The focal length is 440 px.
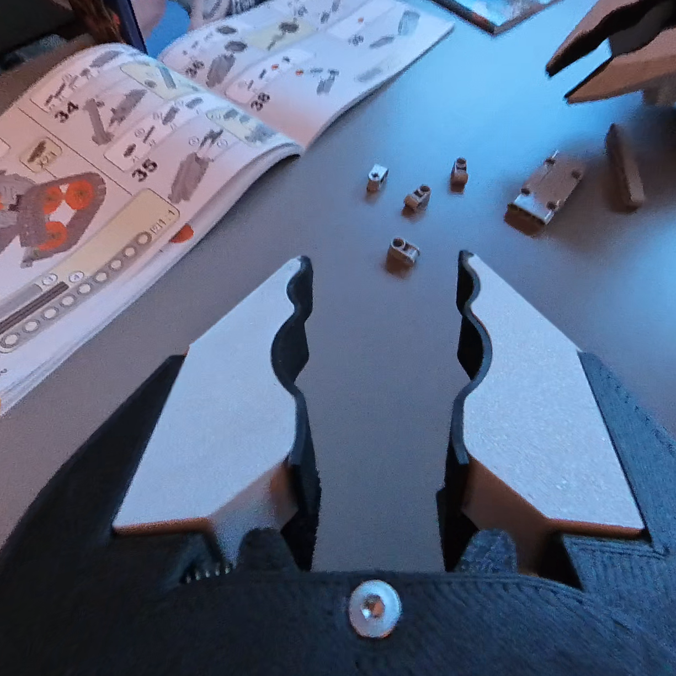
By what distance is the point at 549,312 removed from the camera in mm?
202

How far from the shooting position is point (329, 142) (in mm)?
253

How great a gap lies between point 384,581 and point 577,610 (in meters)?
0.022

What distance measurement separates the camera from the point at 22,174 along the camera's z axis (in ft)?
0.762

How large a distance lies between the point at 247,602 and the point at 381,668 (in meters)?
0.017

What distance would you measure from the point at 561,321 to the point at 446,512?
0.103 m

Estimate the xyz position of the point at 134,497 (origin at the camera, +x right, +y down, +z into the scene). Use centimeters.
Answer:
(-3.0, 2.3, 7.3)

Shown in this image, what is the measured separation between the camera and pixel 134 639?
5.4cm

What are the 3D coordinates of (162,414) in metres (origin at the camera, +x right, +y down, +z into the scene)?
(-0.031, 0.013, 0.085)

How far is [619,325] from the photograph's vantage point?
0.648 ft

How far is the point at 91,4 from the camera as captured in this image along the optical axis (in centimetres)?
26.2

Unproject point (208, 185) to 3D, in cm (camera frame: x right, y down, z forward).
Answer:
(-6.1, -7.5, 21.7)

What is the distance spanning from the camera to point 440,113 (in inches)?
10.51

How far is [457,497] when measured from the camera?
0.254ft

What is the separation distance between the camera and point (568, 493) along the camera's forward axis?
0.213 ft
